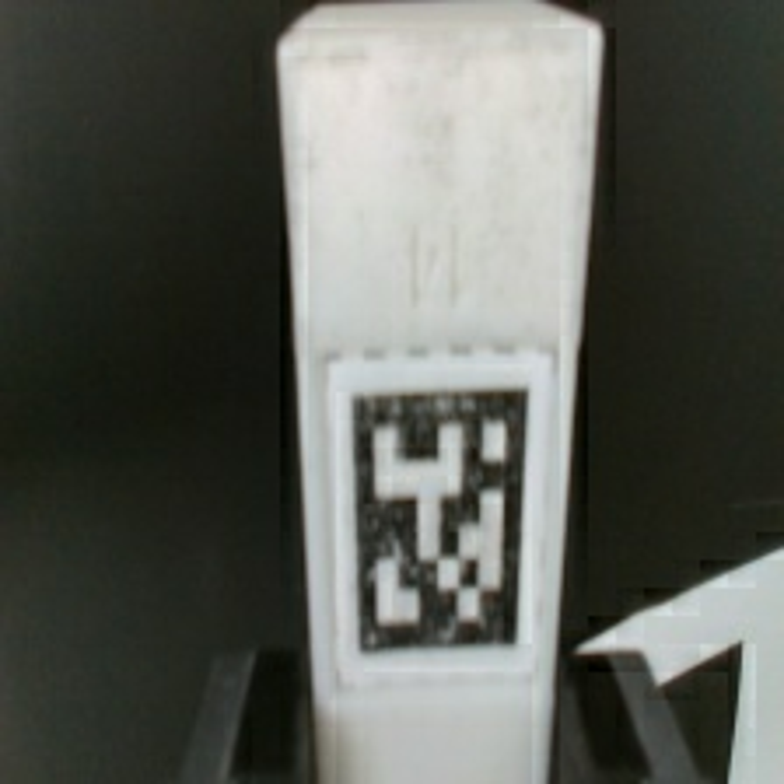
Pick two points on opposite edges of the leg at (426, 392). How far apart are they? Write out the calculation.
Actual span ~ 2.7 cm
Endpoints: (299, 392), (575, 392)
Span in pixels = 575 - 299 = 276 px
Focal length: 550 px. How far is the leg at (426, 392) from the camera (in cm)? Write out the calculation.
Depth = focal length * actual span / span in pixels = 550 * 2.7 / 276 = 5.4 cm
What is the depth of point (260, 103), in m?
0.078
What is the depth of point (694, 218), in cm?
9.5
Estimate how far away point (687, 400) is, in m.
0.103
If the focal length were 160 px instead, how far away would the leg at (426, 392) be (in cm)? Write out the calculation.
Depth = focal length * actual span / span in pixels = 160 * 2.7 / 276 = 1.6 cm
